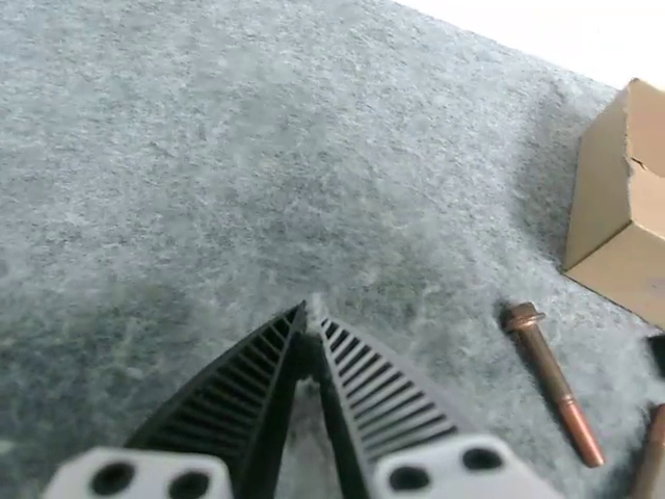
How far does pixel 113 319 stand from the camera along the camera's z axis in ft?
0.580

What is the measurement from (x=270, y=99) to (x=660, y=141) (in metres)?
0.276

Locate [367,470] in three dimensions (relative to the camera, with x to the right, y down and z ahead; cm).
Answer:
(0.5, 3.6, 7.6)

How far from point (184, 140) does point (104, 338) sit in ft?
0.365

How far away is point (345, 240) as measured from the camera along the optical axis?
232 millimetres

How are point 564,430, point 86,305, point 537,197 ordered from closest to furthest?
1. point 86,305
2. point 564,430
3. point 537,197

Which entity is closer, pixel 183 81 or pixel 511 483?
pixel 511 483

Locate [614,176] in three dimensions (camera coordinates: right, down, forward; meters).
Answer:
(0.156, -0.040, 0.261)

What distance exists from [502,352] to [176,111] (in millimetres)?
205

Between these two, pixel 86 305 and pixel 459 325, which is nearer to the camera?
pixel 86 305

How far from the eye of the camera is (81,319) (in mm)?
173

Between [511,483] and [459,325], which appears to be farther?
[459,325]

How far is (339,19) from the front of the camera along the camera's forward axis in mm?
355

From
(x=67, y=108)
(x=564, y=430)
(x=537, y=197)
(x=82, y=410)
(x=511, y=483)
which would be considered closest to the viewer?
(x=511, y=483)

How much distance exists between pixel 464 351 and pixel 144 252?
14.8 centimetres

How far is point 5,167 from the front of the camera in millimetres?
202

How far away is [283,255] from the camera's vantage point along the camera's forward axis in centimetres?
21.6

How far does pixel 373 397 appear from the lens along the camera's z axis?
0.092m

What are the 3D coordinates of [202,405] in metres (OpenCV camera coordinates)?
(-0.025, 0.030, 0.091)

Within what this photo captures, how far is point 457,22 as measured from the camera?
15.89 inches

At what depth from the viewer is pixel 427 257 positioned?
0.792 ft

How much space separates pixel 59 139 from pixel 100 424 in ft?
0.442

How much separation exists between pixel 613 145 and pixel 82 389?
11.97 inches
